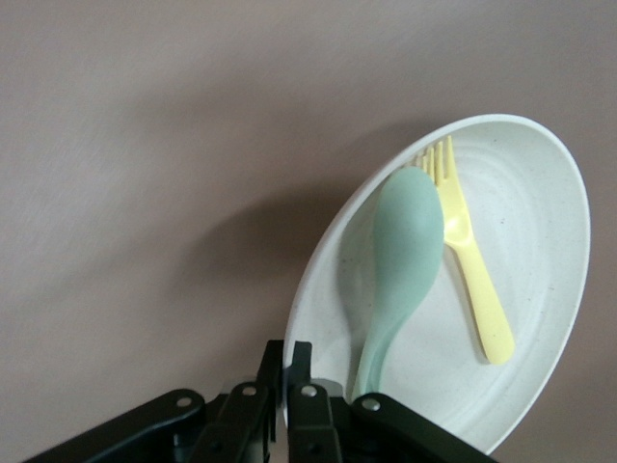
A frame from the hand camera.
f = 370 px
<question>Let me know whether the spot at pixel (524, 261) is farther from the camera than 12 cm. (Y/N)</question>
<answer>Y</answer>
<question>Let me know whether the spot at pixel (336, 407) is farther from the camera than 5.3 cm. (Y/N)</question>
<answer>Y</answer>
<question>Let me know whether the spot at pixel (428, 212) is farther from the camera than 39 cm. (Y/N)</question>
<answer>N</answer>
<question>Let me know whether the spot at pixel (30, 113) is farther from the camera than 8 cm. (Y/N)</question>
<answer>Y</answer>
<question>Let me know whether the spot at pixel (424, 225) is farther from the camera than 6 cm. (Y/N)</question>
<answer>Y</answer>
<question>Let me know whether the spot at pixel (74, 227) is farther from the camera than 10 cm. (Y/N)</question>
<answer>Y</answer>
